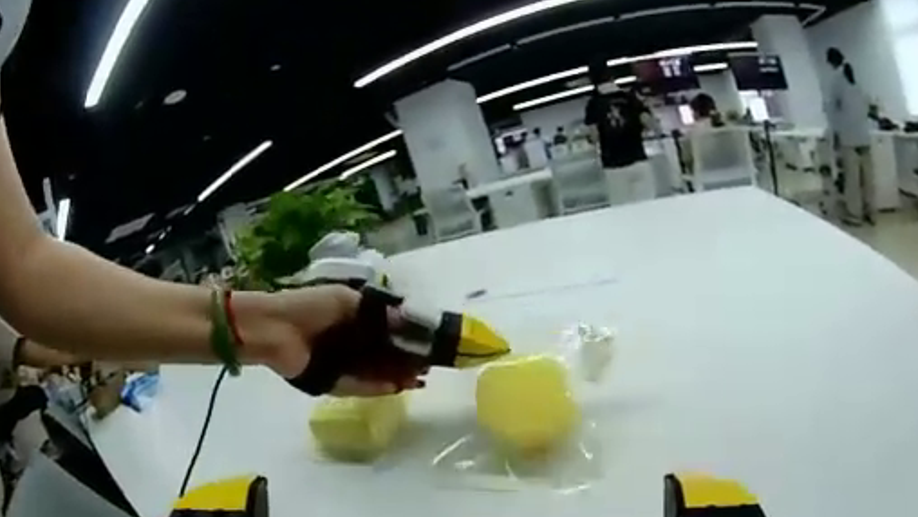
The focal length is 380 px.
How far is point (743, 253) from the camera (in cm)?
47.3
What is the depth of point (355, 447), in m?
0.347
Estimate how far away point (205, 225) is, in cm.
447.3
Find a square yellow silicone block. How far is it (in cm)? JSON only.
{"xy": [528, 411], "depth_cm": 27.8}
